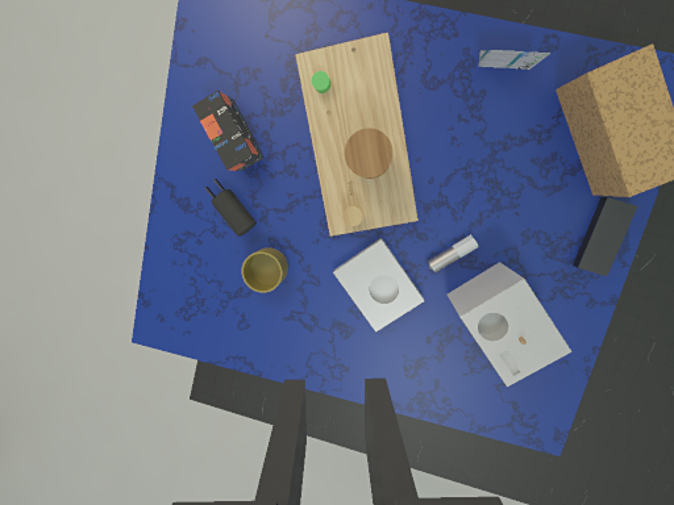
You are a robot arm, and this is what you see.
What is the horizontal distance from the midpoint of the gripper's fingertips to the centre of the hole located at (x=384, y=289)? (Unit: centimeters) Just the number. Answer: 5.0
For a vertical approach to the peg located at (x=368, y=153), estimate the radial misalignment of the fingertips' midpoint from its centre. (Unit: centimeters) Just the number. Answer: 8.4
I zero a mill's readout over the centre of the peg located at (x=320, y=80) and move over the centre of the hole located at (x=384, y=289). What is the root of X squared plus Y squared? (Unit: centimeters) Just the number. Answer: 21.1
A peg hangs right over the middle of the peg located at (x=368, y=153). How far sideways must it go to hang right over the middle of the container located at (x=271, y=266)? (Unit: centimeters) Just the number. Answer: 15.6
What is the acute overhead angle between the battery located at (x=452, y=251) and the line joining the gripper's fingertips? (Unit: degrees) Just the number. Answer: 33
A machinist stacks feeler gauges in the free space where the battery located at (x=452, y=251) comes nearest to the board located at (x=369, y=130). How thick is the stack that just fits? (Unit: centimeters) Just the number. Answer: 4.0
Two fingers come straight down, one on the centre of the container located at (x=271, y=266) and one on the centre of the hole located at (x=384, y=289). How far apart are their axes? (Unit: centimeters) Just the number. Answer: 12.5
